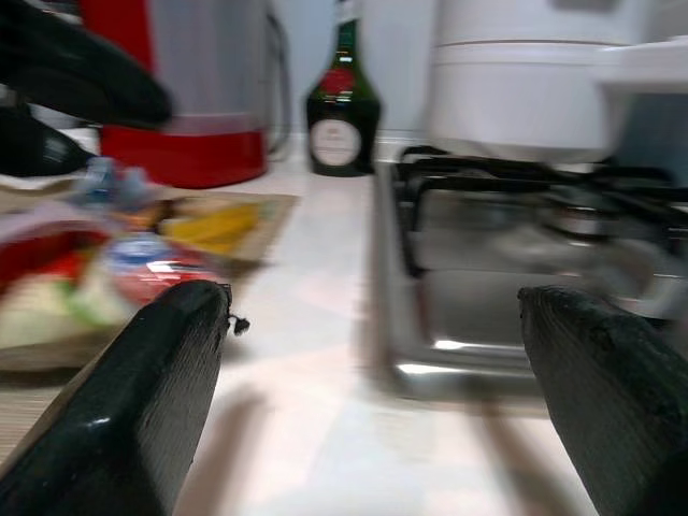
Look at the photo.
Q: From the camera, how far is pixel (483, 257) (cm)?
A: 24.4cm
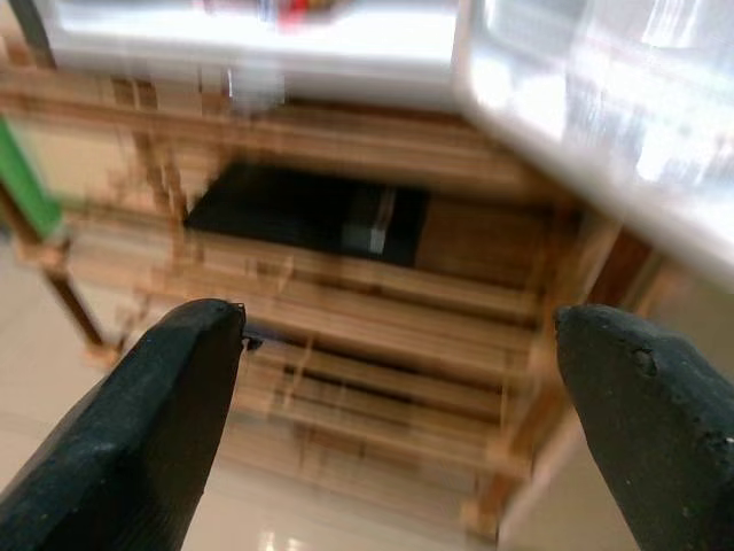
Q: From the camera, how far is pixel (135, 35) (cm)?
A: 35.8cm
